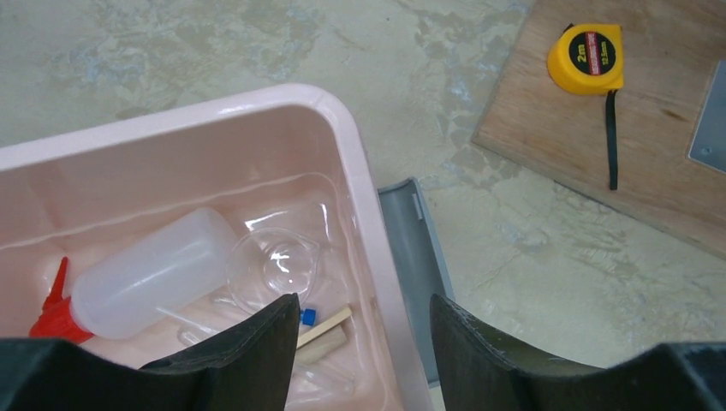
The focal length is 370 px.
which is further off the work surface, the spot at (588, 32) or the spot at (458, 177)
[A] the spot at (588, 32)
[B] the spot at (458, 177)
[A] the spot at (588, 32)
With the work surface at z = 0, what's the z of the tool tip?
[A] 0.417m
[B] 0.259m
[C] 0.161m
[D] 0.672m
[C] 0.161m
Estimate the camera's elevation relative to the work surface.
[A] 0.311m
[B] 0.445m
[A] 0.311m
